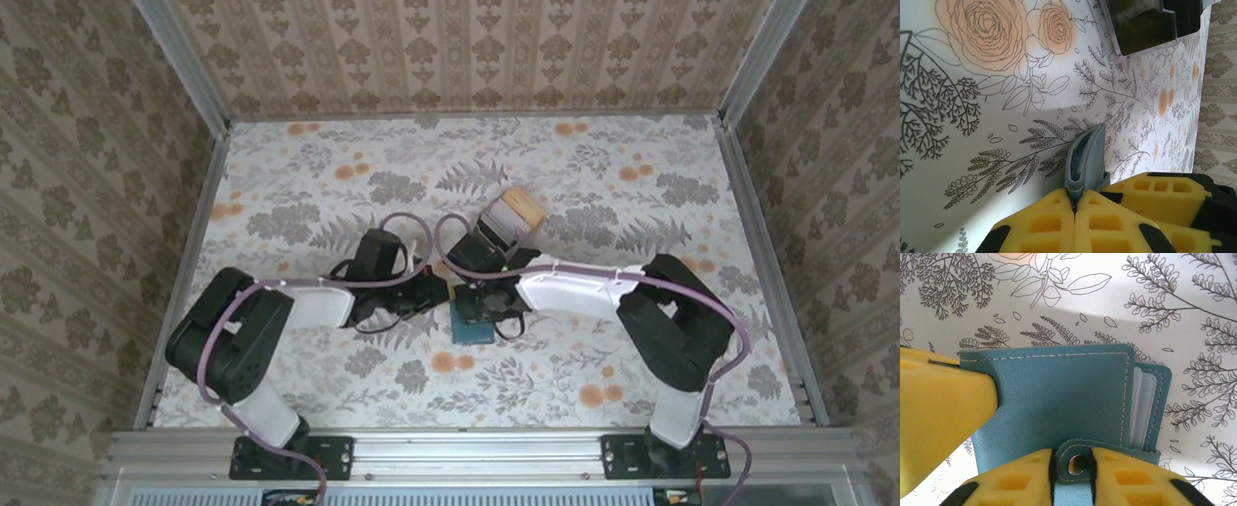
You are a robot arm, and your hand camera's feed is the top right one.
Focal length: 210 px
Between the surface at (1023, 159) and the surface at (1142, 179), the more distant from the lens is the surface at (1142, 179).
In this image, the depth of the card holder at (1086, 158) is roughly 104 millimetres.
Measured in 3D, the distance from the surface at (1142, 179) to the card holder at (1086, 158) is 58 millimetres.
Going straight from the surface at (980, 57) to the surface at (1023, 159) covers 53 millimetres.
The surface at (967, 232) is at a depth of 89 millimetres.
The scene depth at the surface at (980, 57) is 84 millimetres.
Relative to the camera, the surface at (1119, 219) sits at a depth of 69 millimetres.
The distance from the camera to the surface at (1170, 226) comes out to 102 millimetres.
